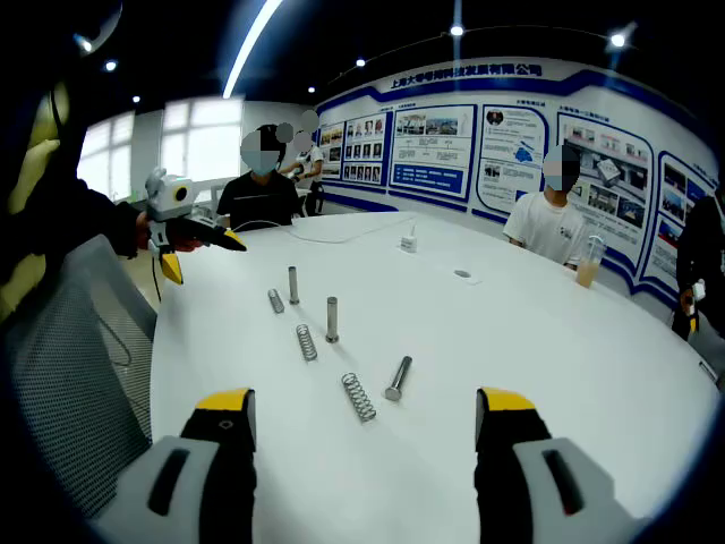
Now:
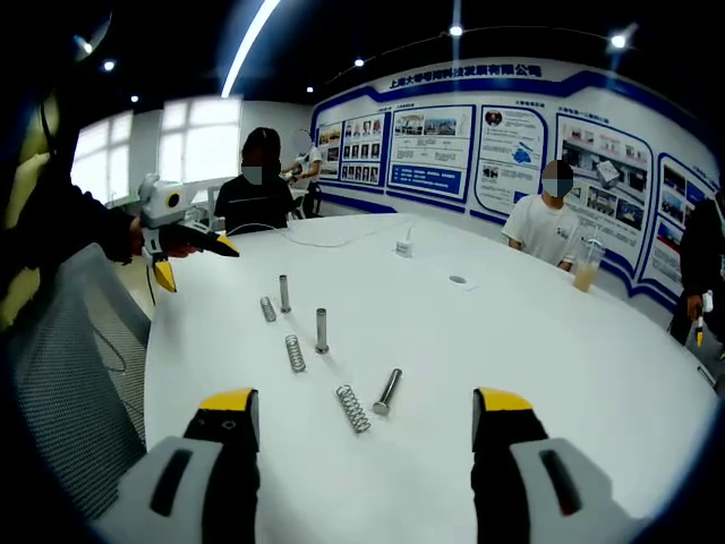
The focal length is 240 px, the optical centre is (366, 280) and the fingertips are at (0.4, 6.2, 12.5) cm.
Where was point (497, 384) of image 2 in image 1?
[499, 384]
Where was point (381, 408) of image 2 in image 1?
[393, 393]
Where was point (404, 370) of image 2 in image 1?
[413, 357]
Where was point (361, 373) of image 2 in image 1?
[370, 362]
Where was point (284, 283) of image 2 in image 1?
[293, 275]
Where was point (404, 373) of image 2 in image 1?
[414, 360]
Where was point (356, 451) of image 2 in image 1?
[360, 442]
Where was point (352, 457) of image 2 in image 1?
[356, 449]
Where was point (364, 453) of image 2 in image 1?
[368, 445]
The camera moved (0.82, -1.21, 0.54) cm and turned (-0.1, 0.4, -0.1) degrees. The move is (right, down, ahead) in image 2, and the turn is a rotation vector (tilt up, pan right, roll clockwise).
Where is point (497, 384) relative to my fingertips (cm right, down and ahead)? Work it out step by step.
Same point in image 1: (499, 384)
Lens distortion: too large to triangulate
Estimated depth ≈ 23.9 cm
Right of the camera ≈ 15.9 cm
Down from the camera ≈ 12.7 cm
From the fingertips = (right, down, depth) - fingertips = (15.9, 12.7, 23.9) - (0.4, 6.2, 12.5) = (15.5, 6.5, 11.4) cm
Would closing now pinch that exact spot? no
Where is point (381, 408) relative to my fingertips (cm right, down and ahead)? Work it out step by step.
Same point in image 1: (393, 393)
Lens distortion: too large to triangulate
Estimated depth ≈ 20.3 cm
Right of the camera ≈ 1.4 cm
Down from the camera ≈ 12.2 cm
From the fingertips = (right, down, depth) - fingertips = (1.4, 12.2, 20.3) - (0.4, 6.2, 12.5) = (1.0, 6.0, 7.8) cm
Would closing now pinch that exact spot? no
